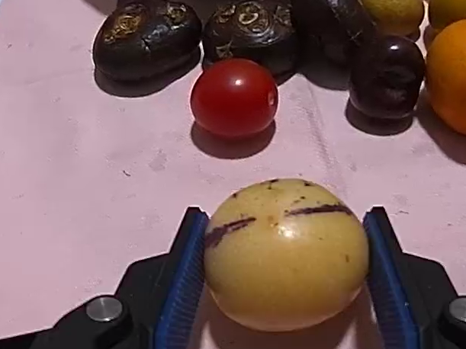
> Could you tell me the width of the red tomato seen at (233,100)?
about 3.0cm
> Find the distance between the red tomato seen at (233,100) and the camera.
about 15.7cm
